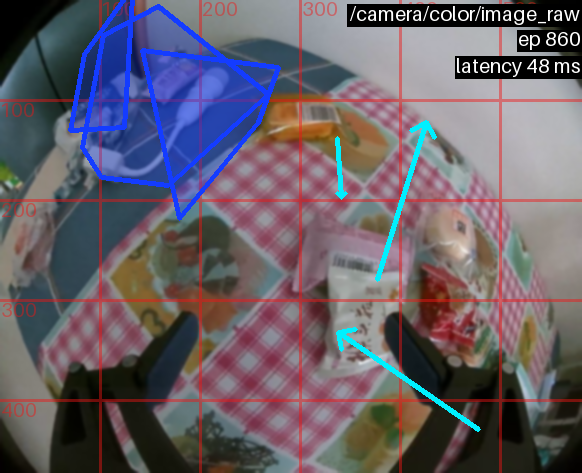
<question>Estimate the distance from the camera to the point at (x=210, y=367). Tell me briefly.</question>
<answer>About 14.5 centimetres.</answer>
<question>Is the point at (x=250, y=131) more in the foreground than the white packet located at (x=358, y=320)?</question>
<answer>no</answer>
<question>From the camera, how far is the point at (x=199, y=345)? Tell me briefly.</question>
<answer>The point at (x=199, y=345) sits about 15.0 centimetres away.</answer>
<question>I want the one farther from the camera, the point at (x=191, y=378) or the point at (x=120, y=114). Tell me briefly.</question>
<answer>The point at (x=120, y=114) is the more distant one.</answer>
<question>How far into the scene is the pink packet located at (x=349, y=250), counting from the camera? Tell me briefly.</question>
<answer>15.4 centimetres or so.</answer>
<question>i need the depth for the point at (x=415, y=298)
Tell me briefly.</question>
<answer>About 19.1 centimetres.</answer>
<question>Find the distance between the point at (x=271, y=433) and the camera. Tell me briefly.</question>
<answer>13.3 centimetres from the camera.</answer>
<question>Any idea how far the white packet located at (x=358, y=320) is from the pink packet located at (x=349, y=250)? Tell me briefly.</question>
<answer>Roughly 5.0 centimetres in a straight line.</answer>
